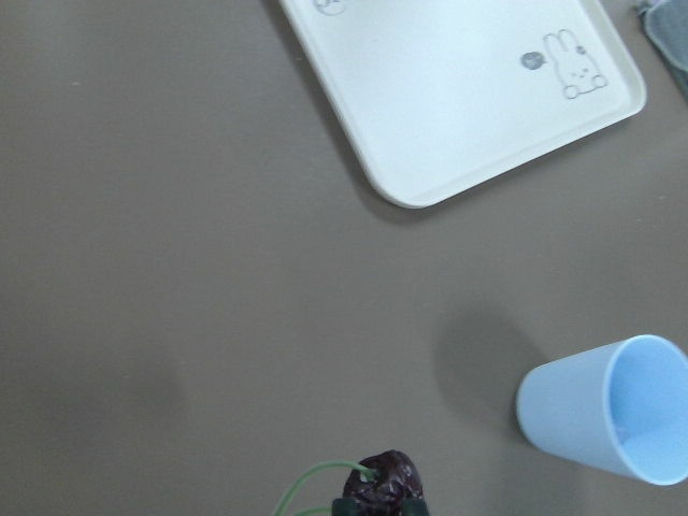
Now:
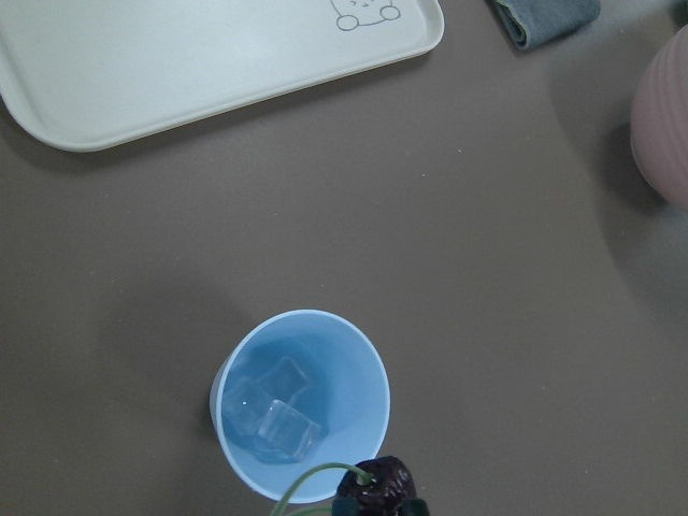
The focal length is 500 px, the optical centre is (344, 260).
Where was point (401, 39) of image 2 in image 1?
[610, 103]
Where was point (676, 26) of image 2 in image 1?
out of view
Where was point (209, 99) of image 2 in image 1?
[488, 161]
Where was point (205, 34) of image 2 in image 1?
[479, 108]
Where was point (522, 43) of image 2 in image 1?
out of view
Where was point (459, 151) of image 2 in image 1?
[663, 197]
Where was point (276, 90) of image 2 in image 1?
[535, 152]
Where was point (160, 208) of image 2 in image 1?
[468, 251]
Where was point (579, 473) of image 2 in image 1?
out of view
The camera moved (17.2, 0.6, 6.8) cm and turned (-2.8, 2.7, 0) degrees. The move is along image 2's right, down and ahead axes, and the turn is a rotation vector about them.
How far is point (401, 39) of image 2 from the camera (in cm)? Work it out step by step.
In image 1: (610, 103)
Lens distortion: small
With the camera's turn undone = (610, 103) rotated by (2.8, -2.7, 0) degrees = (585, 80)
Parallax in x = 585 − 401 = 184 px
Pixels from centre = 585 − 344 = 241 px
Depth = (focal length × move right − pixels from centre × move ahead) ÷ parallax = (500 × 17.2 − 241 × 6.8) ÷ 184 = (8600 − 1638.8) ÷ 184 = 6961.2 ÷ 184 = 37.8 cm
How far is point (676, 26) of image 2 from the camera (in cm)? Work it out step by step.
In image 1: out of view, so can't triangulate
Estimated depth ≈ 55.0 cm
